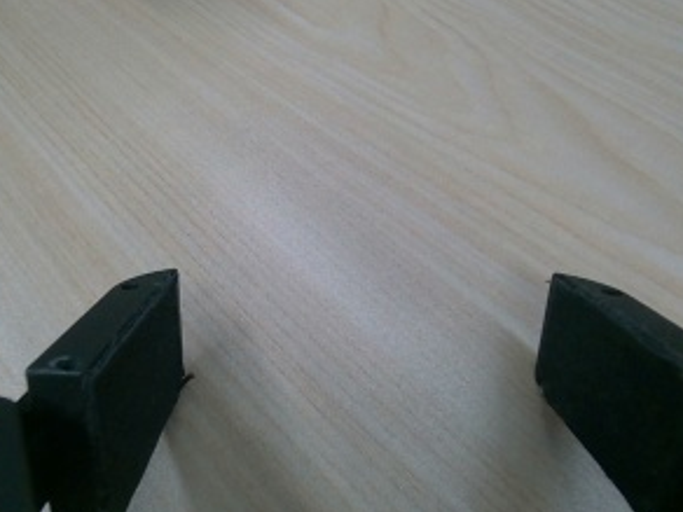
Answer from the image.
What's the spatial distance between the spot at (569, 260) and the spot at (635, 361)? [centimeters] It's about 5.8 cm.
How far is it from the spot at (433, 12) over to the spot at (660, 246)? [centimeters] Roughly 9.9 cm in a straight line.
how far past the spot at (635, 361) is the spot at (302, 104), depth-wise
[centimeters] The spot at (302, 104) is 7.7 cm farther back.
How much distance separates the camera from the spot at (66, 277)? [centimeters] The camera is 11.1 cm from the spot at (66, 277).
